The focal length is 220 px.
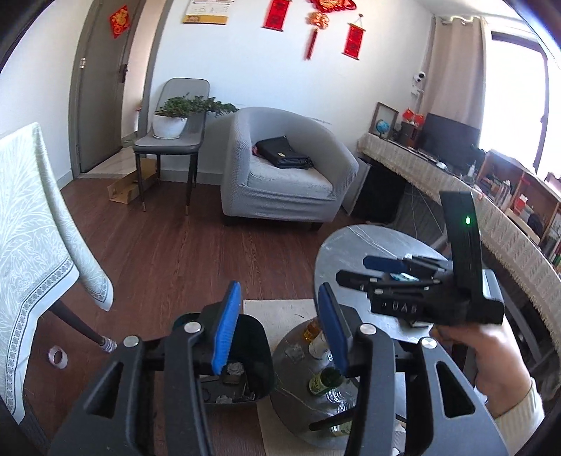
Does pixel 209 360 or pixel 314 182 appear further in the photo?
pixel 314 182

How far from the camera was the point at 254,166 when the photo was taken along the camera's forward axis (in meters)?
1.101

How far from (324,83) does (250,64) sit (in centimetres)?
55.1

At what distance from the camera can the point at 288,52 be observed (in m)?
1.118

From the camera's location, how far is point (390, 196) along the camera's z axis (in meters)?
1.642

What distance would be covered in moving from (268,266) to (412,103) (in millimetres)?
1879

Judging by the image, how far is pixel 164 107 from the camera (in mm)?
893

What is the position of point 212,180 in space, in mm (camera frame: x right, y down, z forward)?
(-516, -408, 1596)

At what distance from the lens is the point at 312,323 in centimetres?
58.0

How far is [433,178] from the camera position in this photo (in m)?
0.965

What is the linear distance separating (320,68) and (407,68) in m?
0.865

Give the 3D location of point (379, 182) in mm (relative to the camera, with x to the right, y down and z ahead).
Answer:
(802, -398, 1561)

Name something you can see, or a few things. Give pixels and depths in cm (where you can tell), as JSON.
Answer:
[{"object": "amber bottle", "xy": [311, 330], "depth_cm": 58.7}, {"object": "black trash bin", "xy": [245, 354], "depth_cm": 58.5}, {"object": "crumpled clear wrapper", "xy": [293, 351]}, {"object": "green bottle", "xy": [324, 381], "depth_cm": 41.6}]

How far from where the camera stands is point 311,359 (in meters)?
0.560

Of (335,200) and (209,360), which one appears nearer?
(209,360)

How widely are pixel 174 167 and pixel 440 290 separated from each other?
1.734 meters

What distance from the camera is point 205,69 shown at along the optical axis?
1104 millimetres

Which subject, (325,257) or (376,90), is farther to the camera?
(376,90)
